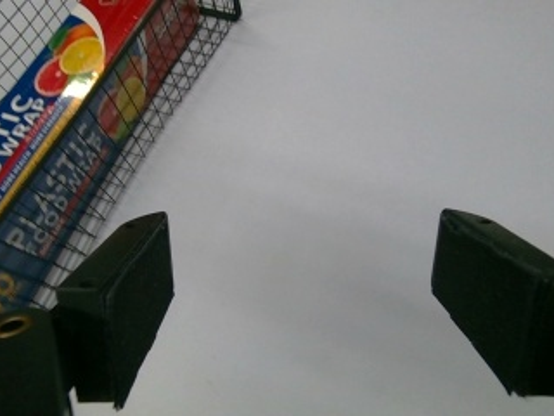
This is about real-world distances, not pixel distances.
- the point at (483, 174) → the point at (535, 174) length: 3.1 cm.
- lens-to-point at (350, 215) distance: 24.1 cm.
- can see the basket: Yes.
